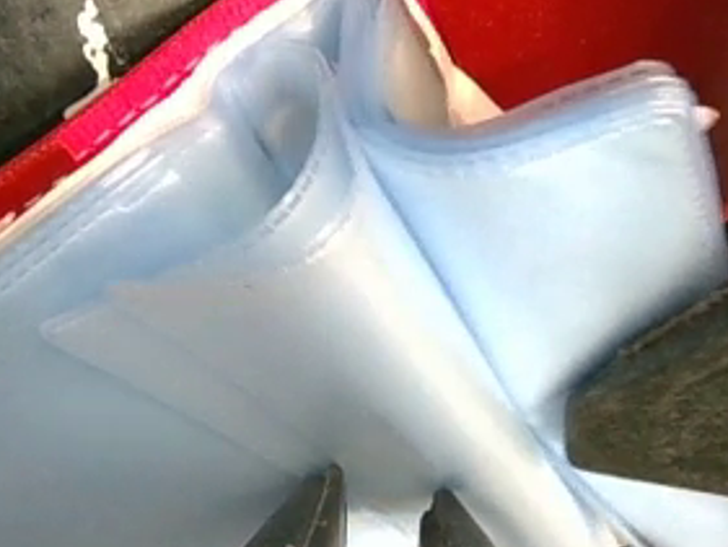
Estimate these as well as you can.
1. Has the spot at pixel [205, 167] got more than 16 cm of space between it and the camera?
No
